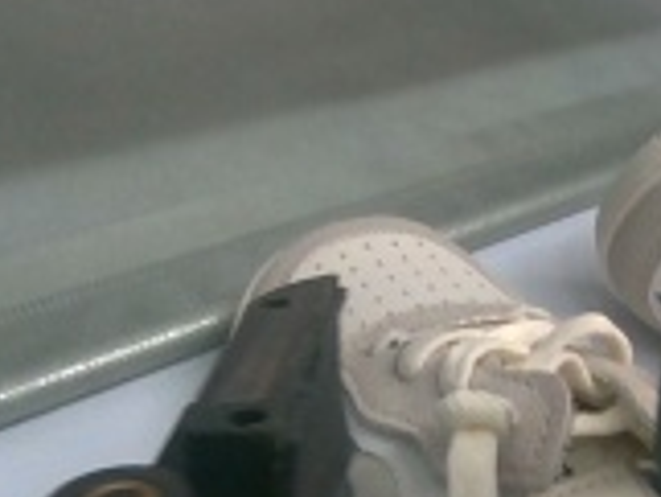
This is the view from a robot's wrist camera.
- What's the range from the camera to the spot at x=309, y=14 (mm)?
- Roughly 336 millimeters.
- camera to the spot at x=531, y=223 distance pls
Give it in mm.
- Roughly 272 millimeters.
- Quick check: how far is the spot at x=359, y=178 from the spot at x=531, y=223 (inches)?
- Roughly 2 inches.
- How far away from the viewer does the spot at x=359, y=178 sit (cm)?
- Roughly 27 centimeters.
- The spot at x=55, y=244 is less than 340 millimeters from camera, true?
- Yes.
